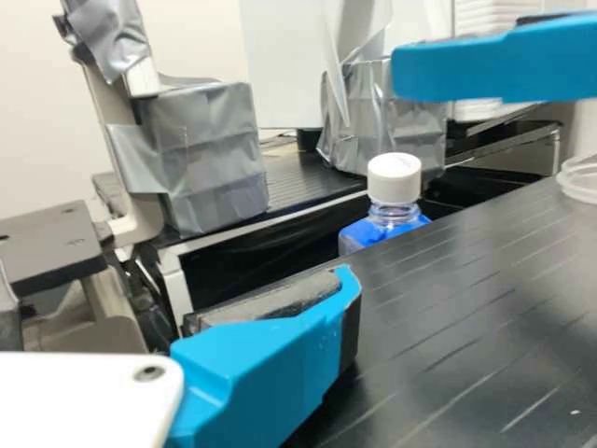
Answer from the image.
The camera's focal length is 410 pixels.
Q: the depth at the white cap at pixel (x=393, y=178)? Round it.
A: 0.30 m
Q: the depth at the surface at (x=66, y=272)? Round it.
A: 0.25 m
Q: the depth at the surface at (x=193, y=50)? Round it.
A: 0.98 m
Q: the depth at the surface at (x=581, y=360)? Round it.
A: 0.15 m
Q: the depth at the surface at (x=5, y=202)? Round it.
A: 0.86 m
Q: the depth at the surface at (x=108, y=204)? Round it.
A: 0.54 m
